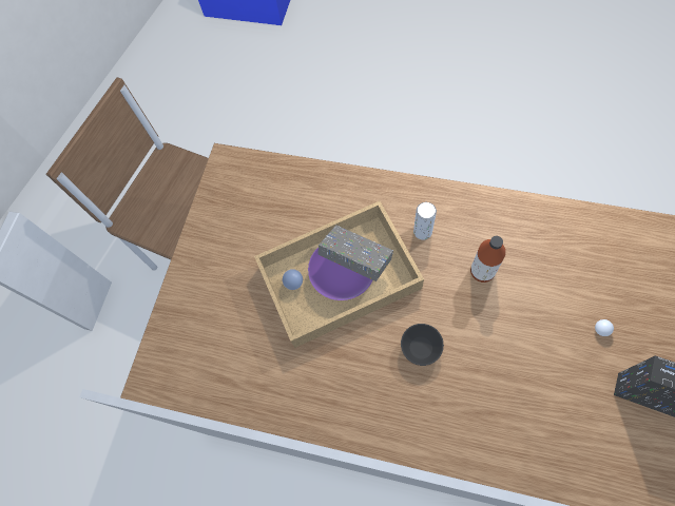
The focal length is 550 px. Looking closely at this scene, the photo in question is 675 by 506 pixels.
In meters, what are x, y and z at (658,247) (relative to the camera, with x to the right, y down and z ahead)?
(0.875, -0.016, 1.492)

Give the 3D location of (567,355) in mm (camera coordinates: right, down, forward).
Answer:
(588, 262, 1397)

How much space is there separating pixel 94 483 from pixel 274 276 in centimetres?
132.8

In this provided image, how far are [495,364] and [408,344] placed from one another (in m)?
0.23

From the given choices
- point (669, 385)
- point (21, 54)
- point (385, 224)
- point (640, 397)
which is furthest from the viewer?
point (21, 54)

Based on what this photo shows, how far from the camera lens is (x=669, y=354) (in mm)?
1379

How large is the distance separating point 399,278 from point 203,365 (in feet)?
1.89

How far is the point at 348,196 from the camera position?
1.62 m

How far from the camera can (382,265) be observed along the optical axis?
1.40m

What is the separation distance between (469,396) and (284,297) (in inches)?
21.75

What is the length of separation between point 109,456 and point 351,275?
141.4 cm

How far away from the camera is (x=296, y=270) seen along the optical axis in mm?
1497

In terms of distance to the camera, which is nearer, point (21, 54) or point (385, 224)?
point (385, 224)

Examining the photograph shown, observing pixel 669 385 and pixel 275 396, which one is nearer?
pixel 669 385

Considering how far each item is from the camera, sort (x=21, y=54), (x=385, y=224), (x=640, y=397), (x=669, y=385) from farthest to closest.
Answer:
1. (x=21, y=54)
2. (x=385, y=224)
3. (x=640, y=397)
4. (x=669, y=385)

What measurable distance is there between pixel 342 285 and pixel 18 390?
1.70 m

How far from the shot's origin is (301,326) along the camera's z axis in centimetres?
147.6

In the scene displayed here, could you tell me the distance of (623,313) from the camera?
1.43 m

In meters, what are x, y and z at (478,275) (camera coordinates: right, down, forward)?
(0.376, 0.061, 1.461)

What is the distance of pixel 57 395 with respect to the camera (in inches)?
91.72

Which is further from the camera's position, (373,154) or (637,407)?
(373,154)

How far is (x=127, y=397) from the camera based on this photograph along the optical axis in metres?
1.44

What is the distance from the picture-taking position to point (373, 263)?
140.6 cm
